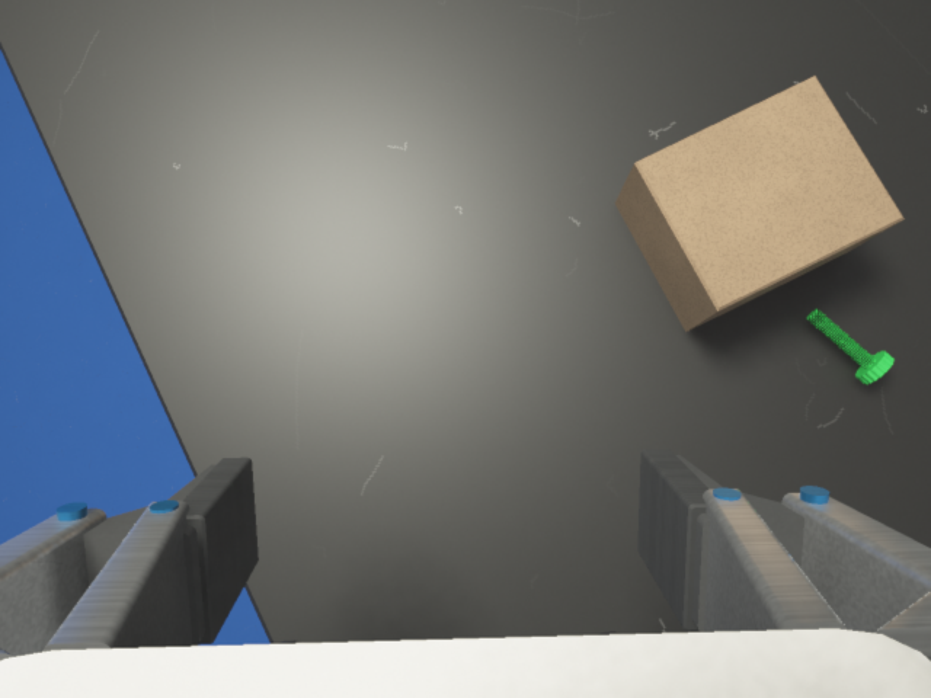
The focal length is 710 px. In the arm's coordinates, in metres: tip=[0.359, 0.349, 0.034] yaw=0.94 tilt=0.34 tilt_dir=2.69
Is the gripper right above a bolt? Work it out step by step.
Bolt: at (853, 349)
Spot straight below the gripper: (464, 488)
Offset right in the image ≈ 0.130 m
Offset up in the image ≈ 0.044 m
Image right, in the arm's axes = (cos(yaw), sin(yaw)) = (cos(0.94), sin(0.94)) = (0.590, 0.808)
Image up, in the arm's axes = (-sin(yaw), cos(yaw)) = (-0.808, 0.590)
Move = offset right × image right + offset up × image up = 0.130 × (0.590, 0.808) + 0.044 × (-0.808, 0.590) = (0.041, 0.131) m
Target = tip + move = (0.359, 0.349) + (0.041, 0.131) = (0.400, 0.480) m
Distance to move = √(0.041² + 0.131²) = 0.137 m
Lined up (within 0.02 m)? 0.137 ≥ 0.02, so no
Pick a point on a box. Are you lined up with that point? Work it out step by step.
Box: at (754, 202)
Spot straight below the gripper: (464, 488)
Offset right in the image ≈ 0.090 m
Offset up in the image ≈ 0.085 m
Image right, in the arm's axes = (cos(yaw), sin(yaw)) = (cos(0.94), sin(0.94)) = (0.590, 0.808)
Image up, in the arm's axes = (-sin(yaw), cos(yaw)) = (-0.808, 0.590)
Move = offset right × image right + offset up × image up = 0.090 × (0.590, 0.808) + 0.085 × (-0.808, 0.590) = (-0.016, 0.123) m
Target = tip + move = (0.359, 0.349) + (-0.016, 0.123) = (0.343, 0.472) m
Distance to move = √((-0.016)² + 0.123²) = 0.124 m
Lined up (within 0.02 m)? 0.124 ≥ 0.02, so no
